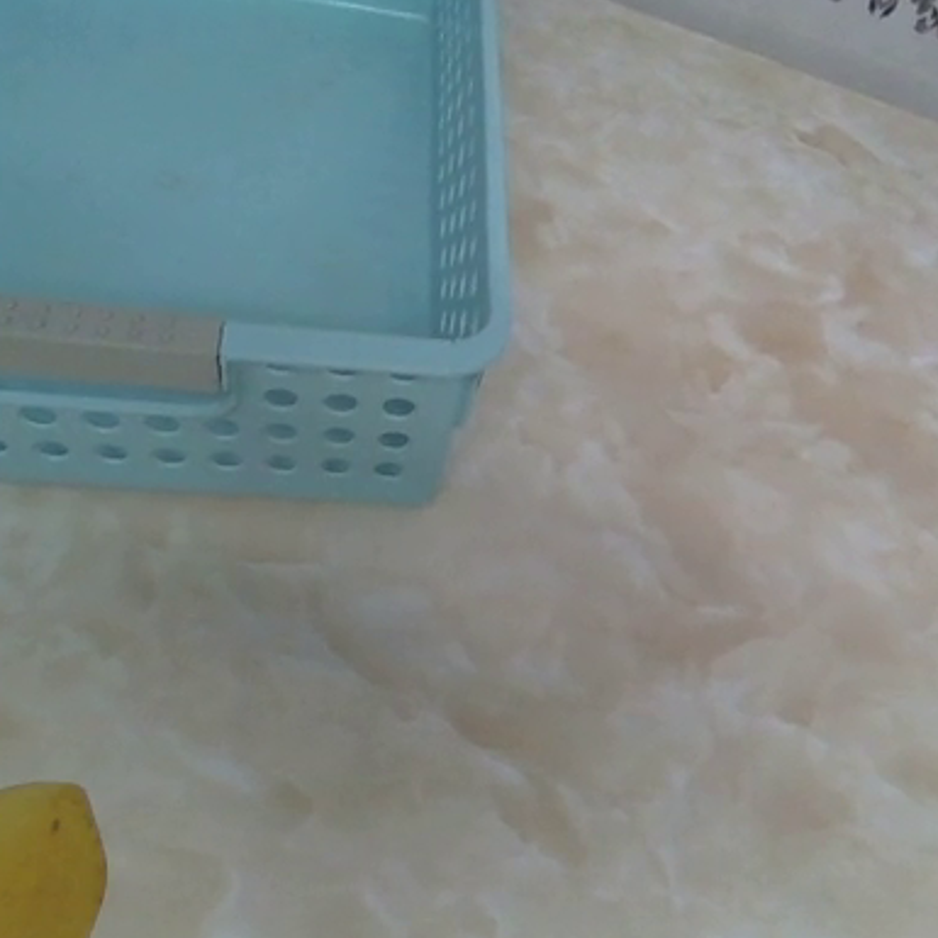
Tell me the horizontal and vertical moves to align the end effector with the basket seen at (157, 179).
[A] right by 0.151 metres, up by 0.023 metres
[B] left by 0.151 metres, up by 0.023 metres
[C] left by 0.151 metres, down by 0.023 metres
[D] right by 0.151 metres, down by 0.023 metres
[B]
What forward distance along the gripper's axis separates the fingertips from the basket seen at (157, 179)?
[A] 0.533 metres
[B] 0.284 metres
[B]
